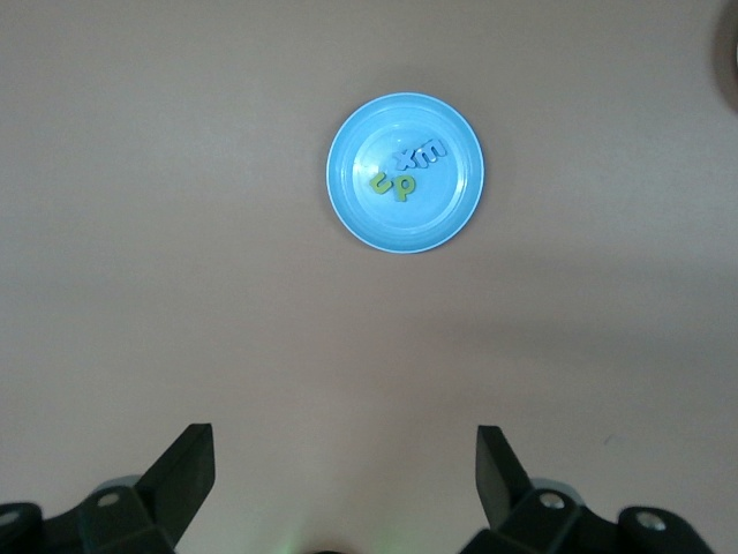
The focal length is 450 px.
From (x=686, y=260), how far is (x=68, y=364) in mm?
893

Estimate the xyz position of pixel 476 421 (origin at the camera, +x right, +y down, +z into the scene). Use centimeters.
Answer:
(15.1, 20.3, 64.8)

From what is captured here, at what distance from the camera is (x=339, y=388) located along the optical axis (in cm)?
65.0

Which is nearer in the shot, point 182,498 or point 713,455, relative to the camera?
point 182,498

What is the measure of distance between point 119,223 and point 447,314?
47.8cm

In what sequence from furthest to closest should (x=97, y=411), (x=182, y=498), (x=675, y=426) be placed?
(x=97, y=411), (x=675, y=426), (x=182, y=498)

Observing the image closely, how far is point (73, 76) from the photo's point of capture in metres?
0.590

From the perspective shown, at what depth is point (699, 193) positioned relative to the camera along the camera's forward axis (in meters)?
0.574

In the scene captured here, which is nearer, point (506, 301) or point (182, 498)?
point (182, 498)

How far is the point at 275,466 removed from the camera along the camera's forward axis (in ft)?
2.232

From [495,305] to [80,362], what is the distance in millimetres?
617

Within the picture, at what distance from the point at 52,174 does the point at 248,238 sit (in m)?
0.288

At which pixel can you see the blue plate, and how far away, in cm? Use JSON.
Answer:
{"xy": [456, 214], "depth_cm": 58.0}

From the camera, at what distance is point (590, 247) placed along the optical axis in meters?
0.594

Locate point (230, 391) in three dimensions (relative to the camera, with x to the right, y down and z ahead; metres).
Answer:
(-0.212, 0.163, 0.661)

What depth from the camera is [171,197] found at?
61.3cm

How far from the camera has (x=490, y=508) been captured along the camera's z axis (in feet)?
0.424

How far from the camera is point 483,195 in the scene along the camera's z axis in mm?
589
